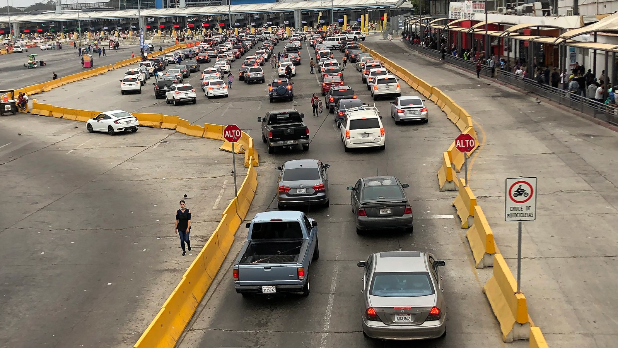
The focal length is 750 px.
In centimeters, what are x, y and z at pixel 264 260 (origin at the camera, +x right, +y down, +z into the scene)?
(-94, 179, 1559)

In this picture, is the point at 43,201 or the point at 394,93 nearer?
the point at 43,201

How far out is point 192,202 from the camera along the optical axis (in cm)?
2478

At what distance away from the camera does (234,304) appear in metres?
15.2

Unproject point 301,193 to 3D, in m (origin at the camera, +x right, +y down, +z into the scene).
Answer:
(-0.23, 0.55, 21.47)

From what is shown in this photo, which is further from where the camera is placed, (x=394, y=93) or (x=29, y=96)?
(x=29, y=96)

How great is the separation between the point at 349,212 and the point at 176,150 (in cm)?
1487

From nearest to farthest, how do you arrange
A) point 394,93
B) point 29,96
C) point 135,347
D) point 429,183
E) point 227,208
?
point 135,347, point 227,208, point 429,183, point 394,93, point 29,96

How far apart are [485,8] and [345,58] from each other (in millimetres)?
18964

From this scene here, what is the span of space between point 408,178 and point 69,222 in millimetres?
11170

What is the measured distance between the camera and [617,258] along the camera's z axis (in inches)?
640

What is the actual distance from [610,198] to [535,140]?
9203 millimetres

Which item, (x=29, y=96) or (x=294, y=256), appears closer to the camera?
(x=294, y=256)

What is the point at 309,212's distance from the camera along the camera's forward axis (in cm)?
2188

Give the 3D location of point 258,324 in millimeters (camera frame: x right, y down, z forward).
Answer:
(-949, 2788, 13996)

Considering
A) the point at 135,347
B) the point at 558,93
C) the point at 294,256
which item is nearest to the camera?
the point at 135,347

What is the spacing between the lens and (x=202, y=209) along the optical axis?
2381cm

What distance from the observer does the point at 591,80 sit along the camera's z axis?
36511 millimetres

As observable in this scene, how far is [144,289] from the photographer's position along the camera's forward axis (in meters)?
16.4

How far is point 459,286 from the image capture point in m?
15.4

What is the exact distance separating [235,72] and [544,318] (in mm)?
63347

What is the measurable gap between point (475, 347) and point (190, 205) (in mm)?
13742

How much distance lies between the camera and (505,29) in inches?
2243
